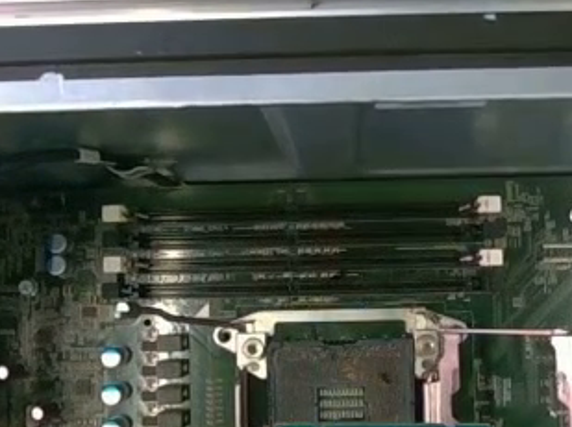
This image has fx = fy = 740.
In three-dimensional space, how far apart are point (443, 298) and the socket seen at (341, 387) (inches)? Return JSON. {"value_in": 2.1}
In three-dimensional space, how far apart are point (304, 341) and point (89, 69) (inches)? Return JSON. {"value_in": 6.5}
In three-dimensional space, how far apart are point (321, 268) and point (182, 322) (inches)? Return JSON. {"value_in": 2.4}
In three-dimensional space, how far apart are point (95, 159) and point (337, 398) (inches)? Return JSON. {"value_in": 5.1}
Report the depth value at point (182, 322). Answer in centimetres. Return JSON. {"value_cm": 30.2}
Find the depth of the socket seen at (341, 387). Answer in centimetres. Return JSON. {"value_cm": 29.1}
